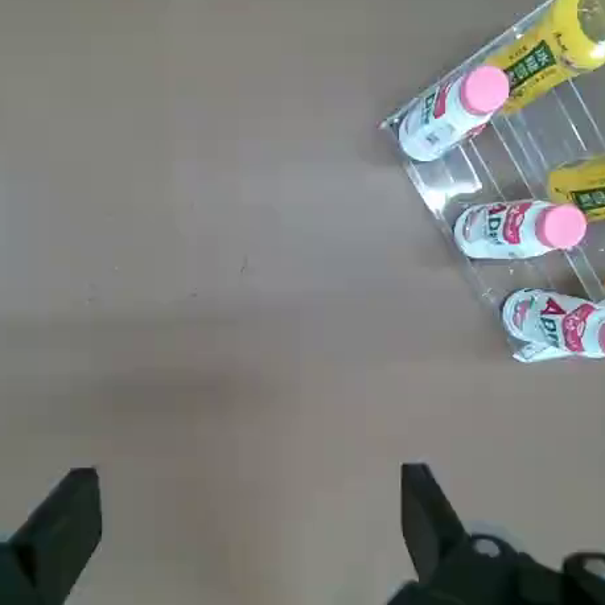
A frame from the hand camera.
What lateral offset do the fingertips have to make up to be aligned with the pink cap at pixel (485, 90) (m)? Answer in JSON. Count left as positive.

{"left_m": -0.184}

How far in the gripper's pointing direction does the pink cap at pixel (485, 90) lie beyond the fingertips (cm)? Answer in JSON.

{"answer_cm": 31.4}

